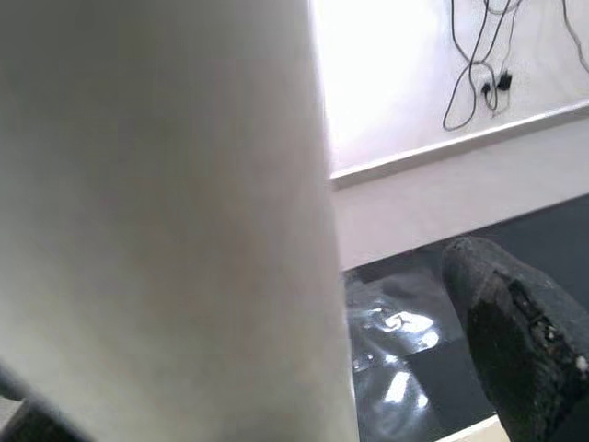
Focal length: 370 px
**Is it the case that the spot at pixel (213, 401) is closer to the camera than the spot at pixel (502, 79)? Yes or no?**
Yes.

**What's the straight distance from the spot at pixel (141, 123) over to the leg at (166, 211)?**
0.9 cm.

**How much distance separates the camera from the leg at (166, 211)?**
4.1 cm.

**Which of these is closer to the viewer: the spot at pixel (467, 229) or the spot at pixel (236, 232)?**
The spot at pixel (236, 232).

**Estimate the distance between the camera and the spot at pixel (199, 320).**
4.7 cm.

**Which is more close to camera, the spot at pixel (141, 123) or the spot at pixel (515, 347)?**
The spot at pixel (141, 123).

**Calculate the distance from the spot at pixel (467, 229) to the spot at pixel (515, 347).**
120.3 cm.

